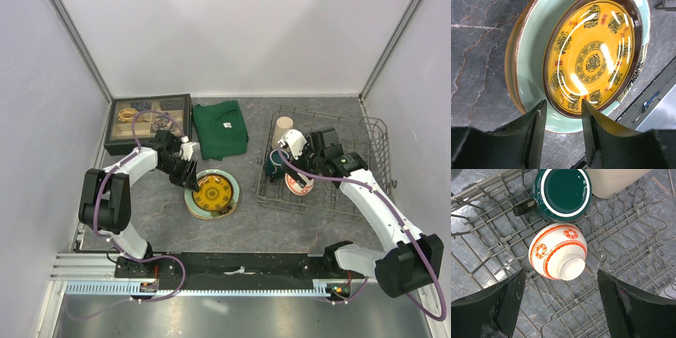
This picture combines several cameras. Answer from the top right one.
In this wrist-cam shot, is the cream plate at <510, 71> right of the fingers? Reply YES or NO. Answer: NO
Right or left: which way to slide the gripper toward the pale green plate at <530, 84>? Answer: left
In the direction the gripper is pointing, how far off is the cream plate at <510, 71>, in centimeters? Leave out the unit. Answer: 0.5
